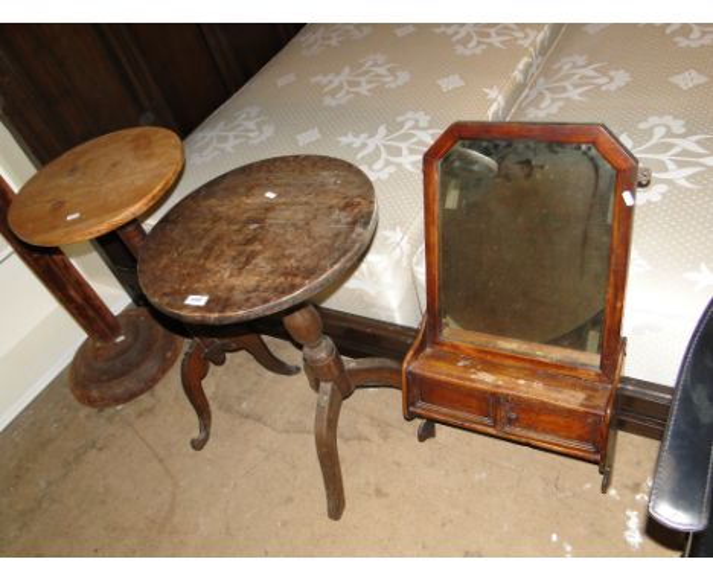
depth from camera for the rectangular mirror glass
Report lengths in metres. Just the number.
1.23

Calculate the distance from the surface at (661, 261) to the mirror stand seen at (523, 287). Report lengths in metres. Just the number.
0.26

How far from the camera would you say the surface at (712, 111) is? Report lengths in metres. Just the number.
1.49

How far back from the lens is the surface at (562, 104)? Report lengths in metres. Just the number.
1.67

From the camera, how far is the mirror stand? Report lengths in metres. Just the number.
1.27

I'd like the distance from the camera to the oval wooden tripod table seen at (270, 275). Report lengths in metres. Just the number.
1.19

